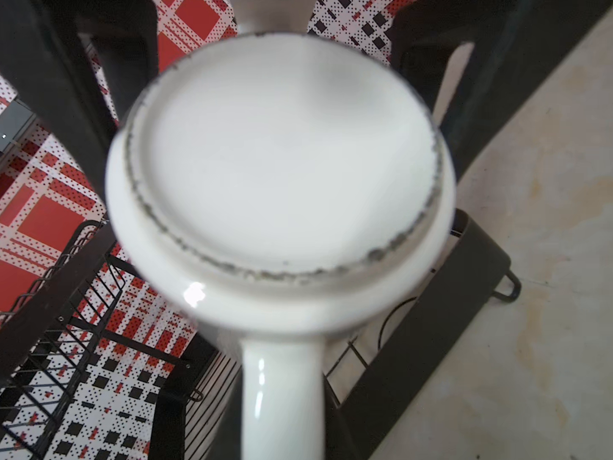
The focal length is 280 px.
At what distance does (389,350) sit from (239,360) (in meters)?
0.14

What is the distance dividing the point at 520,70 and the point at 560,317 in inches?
7.28

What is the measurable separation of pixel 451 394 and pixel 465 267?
0.09 meters

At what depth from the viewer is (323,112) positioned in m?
0.06

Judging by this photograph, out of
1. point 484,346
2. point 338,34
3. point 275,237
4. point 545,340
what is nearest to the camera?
point 275,237

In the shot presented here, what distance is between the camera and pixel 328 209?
0.175 ft

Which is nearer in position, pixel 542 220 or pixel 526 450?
pixel 526 450

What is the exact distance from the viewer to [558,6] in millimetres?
57

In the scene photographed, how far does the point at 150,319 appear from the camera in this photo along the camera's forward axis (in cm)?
55.7

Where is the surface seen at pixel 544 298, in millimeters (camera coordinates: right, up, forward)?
(152, -41, 202)

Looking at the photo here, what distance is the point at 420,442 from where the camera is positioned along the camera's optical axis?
8.35 inches

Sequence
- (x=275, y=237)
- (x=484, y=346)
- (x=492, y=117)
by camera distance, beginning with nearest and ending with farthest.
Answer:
(x=275, y=237) → (x=492, y=117) → (x=484, y=346)

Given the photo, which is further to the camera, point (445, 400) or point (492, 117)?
point (445, 400)

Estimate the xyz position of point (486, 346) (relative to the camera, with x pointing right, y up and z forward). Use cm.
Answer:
(12.2, -7.5, 21.2)

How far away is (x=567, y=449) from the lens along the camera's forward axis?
163 millimetres

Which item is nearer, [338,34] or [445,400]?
[445,400]

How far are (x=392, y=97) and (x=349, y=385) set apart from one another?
0.25 m

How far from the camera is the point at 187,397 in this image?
456 mm

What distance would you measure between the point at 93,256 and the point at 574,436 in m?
0.34

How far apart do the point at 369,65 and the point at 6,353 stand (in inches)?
7.63

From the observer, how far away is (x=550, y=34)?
6.0cm

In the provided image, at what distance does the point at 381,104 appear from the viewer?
6.5 cm

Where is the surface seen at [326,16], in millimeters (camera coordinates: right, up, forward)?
(38, 407, 575)
